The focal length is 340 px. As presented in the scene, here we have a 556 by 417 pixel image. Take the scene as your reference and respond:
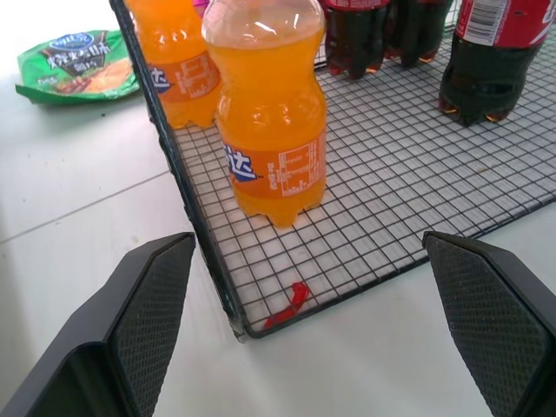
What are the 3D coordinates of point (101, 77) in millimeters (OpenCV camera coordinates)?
(-195, -146, 377)

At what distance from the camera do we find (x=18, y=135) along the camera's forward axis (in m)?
0.34

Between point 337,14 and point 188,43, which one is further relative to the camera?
point 337,14

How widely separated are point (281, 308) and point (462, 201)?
141mm

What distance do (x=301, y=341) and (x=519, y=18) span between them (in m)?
0.24

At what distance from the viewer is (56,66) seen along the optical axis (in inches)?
15.41

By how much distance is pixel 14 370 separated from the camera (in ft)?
0.60

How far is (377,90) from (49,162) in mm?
315

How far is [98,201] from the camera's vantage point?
269 millimetres

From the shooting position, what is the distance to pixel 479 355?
0.08m

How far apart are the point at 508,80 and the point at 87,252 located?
32.7cm

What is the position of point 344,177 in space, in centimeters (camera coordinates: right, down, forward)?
(5.0, -2.4, 25.9)

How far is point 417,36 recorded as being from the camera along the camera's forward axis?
0.34 m

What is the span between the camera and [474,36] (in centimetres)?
24.0

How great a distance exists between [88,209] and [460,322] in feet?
0.86

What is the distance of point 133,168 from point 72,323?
25.2 cm

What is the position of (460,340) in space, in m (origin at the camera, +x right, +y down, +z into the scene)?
(0.045, 0.032, 0.085)

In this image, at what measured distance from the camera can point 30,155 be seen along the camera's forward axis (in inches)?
12.53

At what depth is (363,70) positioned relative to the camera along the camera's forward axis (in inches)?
13.52

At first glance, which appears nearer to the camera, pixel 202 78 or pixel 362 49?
pixel 202 78

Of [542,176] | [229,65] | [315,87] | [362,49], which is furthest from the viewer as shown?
[362,49]

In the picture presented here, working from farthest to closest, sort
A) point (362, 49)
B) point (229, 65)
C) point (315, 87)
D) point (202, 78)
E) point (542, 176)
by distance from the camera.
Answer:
point (362, 49), point (202, 78), point (542, 176), point (315, 87), point (229, 65)

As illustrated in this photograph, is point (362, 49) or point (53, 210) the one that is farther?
point (362, 49)
